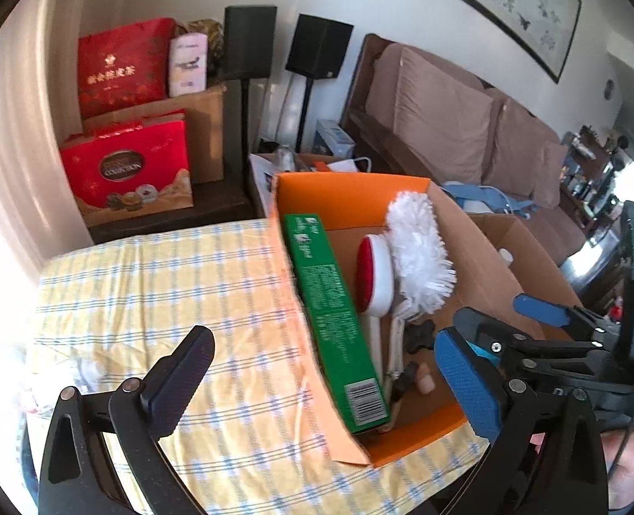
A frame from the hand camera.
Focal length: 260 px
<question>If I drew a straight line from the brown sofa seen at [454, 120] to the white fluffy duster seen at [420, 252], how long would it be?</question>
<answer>85.6 cm</answer>
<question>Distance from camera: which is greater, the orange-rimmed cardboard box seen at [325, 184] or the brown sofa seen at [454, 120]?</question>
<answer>The brown sofa</answer>
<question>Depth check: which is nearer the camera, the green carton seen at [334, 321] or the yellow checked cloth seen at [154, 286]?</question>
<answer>The green carton</answer>
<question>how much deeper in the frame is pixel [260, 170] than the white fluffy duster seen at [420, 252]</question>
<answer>37.9 cm</answer>
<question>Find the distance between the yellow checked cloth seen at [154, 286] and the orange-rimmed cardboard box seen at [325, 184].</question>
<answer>24.3 cm</answer>
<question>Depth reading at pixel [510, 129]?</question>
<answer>97.7 cm</answer>
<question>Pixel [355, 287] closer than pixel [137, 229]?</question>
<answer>Yes</answer>
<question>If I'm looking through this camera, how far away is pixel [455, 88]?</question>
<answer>78.6 cm</answer>
